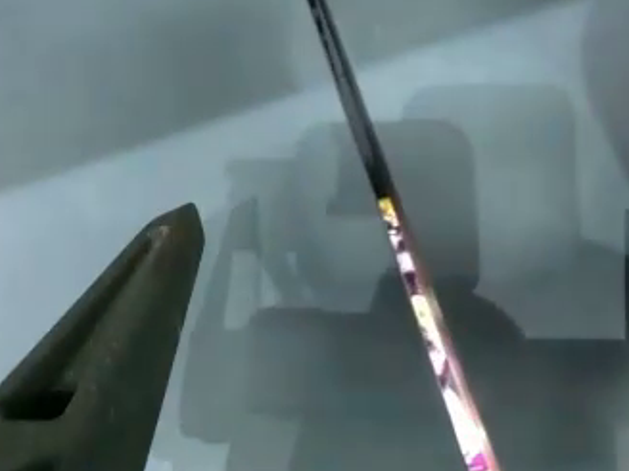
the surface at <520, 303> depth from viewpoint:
147 mm
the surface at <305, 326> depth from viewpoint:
157 mm
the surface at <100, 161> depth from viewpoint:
183 mm
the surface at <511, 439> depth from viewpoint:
138 mm
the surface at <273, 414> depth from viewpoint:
151 mm
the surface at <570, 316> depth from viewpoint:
144 mm
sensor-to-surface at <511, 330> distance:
146 mm
